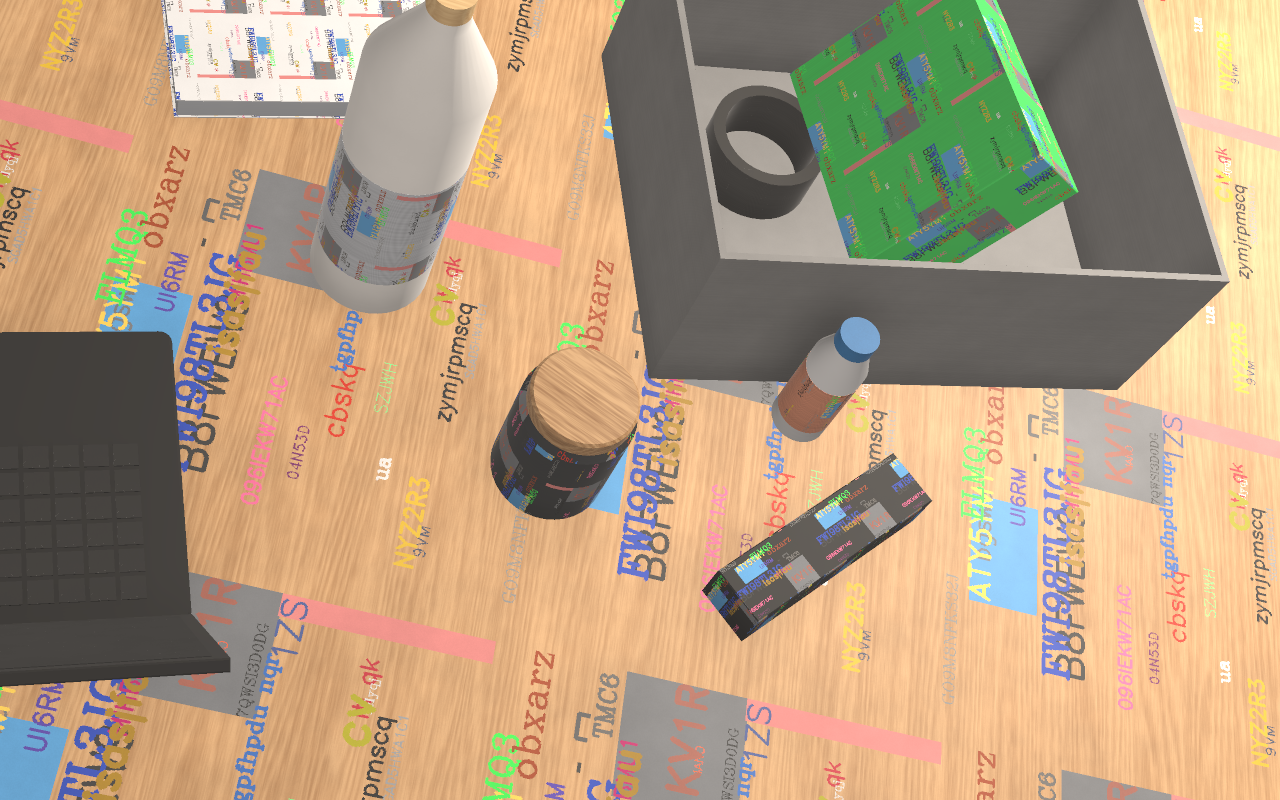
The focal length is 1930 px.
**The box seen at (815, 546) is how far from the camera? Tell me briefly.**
Close to 137cm.

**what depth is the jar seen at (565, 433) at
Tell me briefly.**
It's roughly 127cm from the lens.

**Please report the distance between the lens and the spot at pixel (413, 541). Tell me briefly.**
The depth is 132cm.

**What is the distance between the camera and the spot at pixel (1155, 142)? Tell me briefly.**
151cm or so.

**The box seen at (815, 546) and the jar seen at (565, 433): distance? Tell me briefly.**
I get 22cm.

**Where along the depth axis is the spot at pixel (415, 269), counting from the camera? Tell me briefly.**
Depth: 136cm.

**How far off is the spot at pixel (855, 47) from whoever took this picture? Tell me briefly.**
Maybe 150cm.

